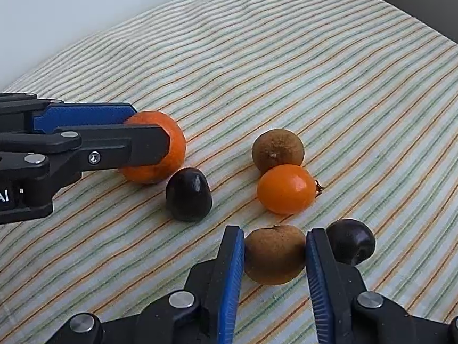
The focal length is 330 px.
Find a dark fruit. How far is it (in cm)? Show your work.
Position in the image: (189, 194)
Opposite edges: (189, 167), (189, 221)
Size in the image = 221 − 167 = 54 px
Real size ≈ 2.5 cm
Depth = focal length × real size ÷ size in the image = 330 × 2.5 ÷ 54 = 15.3 cm
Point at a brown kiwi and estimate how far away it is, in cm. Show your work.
Position in the image: (275, 252)
Opposite edges: (274, 285), (275, 226)
Size in the image = √((275 − 274)² + (285 − 226)²) = 59 px
Real size ≈ 2.3 cm
Depth = focal length × real size ÷ size in the image = 330 × 2.3 ÷ 59 = 12.9 cm
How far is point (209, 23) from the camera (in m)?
0.274
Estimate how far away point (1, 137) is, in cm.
8.5
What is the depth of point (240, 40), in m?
0.256
